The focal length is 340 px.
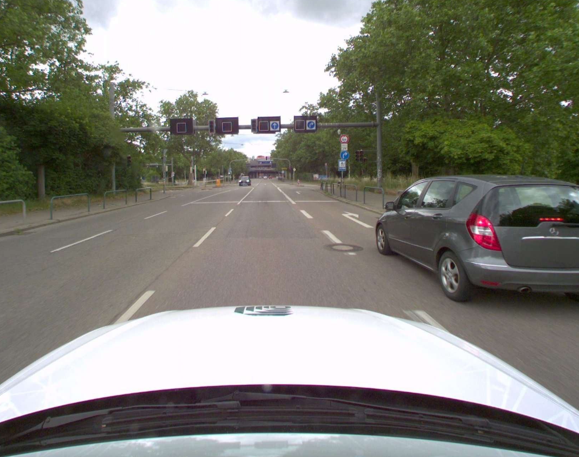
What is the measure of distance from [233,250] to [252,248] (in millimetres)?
415

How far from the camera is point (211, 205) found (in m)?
18.9

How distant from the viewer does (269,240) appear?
8352mm

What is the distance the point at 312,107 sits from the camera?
38.0 metres

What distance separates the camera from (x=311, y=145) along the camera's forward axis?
73.6m

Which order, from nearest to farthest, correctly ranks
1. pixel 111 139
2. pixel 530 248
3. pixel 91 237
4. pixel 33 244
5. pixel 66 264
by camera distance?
pixel 530 248, pixel 66 264, pixel 33 244, pixel 91 237, pixel 111 139

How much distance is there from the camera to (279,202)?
2069 cm

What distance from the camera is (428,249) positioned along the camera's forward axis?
5.19 metres

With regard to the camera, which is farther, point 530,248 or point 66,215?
point 66,215

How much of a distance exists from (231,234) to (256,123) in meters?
18.6

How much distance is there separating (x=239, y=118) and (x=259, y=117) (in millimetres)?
1600

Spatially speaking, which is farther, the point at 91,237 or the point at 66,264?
the point at 91,237

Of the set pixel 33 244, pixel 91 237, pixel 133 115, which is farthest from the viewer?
pixel 133 115

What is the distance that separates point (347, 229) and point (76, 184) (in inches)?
773

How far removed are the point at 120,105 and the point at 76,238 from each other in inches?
1058

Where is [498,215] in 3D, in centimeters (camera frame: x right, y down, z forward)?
(219, -16, 389)

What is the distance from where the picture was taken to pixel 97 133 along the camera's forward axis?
20897mm

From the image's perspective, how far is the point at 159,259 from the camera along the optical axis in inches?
251

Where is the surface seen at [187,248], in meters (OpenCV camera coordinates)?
(-2.19, 0.41, 7.30)

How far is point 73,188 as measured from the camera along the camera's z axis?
71.1 feet

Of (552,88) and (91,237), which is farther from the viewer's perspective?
(552,88)

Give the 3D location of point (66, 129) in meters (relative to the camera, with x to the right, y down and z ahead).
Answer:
(-11.74, -5.04, 16.58)

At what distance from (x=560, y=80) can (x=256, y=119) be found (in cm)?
1841
